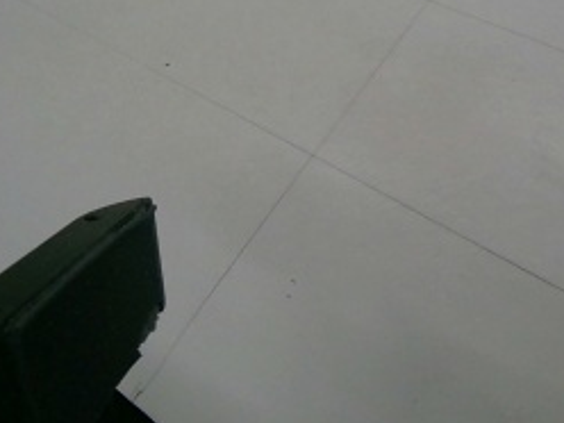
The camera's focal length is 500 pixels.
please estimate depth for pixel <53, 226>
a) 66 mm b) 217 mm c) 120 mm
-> b
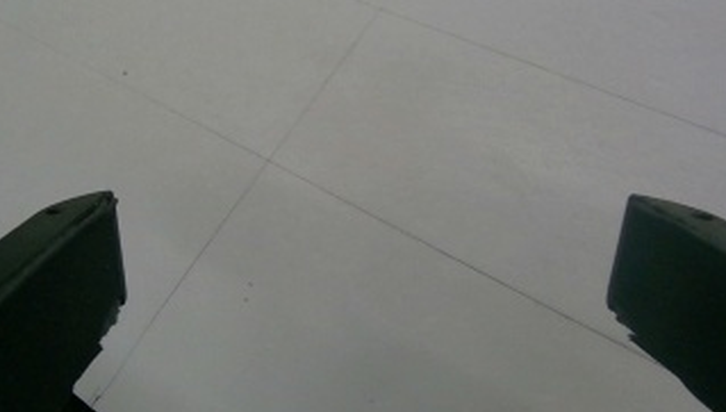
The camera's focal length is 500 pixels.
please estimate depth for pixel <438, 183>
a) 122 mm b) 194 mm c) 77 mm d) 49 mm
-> b
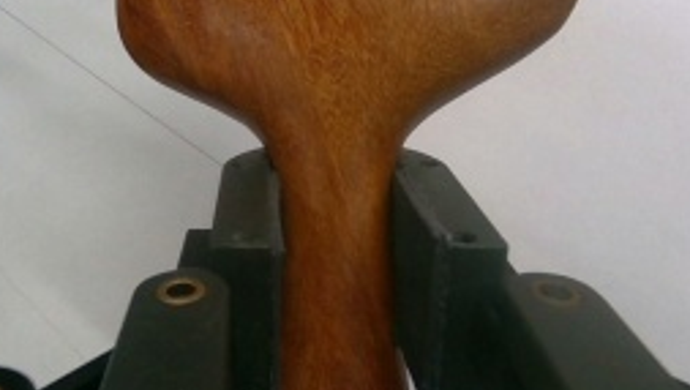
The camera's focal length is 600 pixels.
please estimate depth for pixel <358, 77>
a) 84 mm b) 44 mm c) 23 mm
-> a
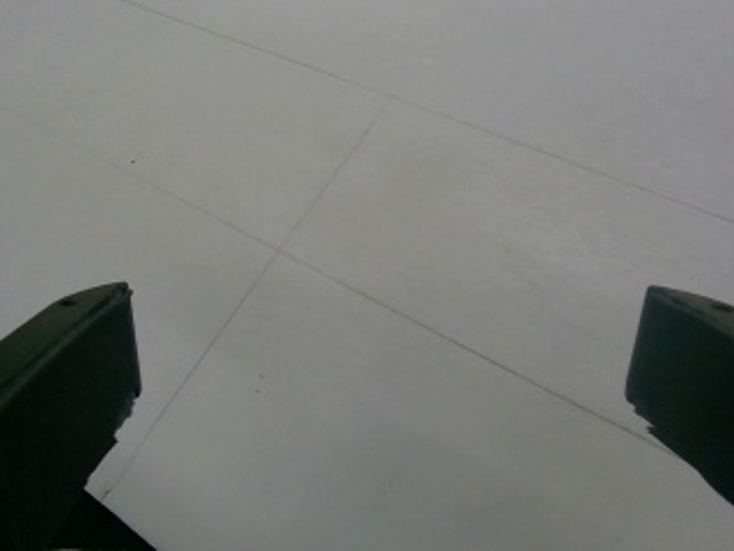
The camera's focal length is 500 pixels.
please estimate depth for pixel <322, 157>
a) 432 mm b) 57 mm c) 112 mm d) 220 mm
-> d
